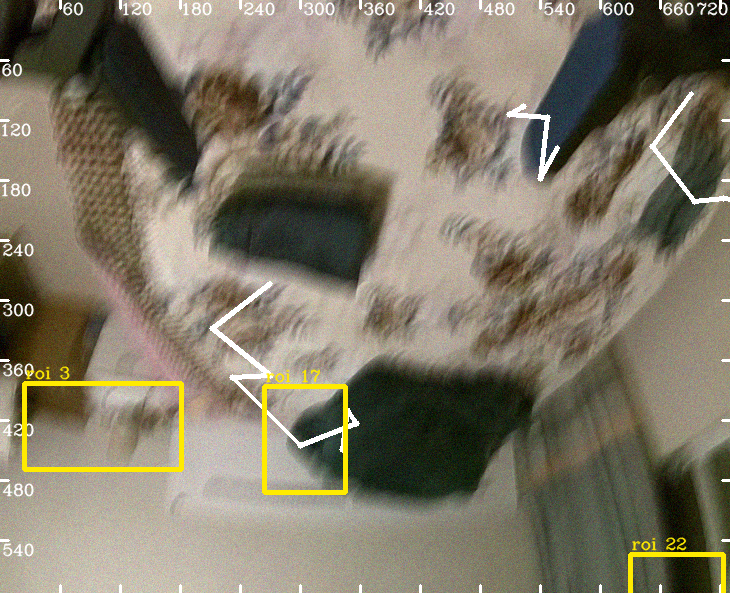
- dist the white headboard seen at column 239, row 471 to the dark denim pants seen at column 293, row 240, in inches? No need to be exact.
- 55 inches.
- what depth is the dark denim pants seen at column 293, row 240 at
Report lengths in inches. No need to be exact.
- 30 inches.
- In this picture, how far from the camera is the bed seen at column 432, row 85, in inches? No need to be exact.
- 25 inches.
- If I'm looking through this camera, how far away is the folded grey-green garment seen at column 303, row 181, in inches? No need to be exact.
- 29 inches.
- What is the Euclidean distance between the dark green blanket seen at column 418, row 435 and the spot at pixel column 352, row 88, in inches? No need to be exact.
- 46 inches.
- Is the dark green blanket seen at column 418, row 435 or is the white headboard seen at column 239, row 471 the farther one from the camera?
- The white headboard.
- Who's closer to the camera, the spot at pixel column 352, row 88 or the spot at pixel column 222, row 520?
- The spot at pixel column 352, row 88.
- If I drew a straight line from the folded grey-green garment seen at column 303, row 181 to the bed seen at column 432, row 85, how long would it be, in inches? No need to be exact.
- 12 inches.
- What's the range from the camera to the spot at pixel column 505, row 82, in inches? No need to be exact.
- 25 inches.
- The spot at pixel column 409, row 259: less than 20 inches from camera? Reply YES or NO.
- NO.
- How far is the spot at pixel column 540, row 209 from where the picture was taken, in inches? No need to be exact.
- 33 inches.
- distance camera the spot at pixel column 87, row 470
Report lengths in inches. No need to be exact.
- 61 inches.
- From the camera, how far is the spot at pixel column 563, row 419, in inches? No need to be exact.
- 67 inches.
